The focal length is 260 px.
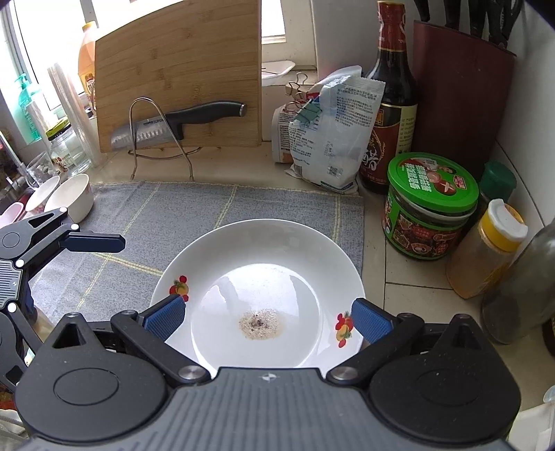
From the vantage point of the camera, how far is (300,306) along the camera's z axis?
222 mm

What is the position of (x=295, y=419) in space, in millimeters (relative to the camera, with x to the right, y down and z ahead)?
(5, 35, 41)

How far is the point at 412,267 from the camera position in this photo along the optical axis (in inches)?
9.47

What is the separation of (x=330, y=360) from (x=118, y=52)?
1.800 feet

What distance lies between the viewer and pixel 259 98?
30.7 centimetres

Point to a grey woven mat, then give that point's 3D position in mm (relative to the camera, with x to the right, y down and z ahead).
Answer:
(208, 212), at (-80, -32, 336)

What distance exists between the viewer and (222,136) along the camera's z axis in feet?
1.121

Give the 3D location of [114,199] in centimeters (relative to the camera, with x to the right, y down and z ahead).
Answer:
(-27.3, -6.5, 39.4)

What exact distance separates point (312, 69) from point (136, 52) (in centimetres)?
32.3

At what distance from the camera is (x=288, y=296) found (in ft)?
0.755

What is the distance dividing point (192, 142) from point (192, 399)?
37.6cm

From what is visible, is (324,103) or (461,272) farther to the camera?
(324,103)

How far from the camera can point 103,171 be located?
1.605ft

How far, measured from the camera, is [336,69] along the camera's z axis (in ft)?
1.008

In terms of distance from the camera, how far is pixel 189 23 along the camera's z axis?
0.269 m

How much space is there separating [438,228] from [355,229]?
0.331 feet

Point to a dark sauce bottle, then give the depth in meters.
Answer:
(392,104), 0.223 meters

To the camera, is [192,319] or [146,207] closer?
[192,319]
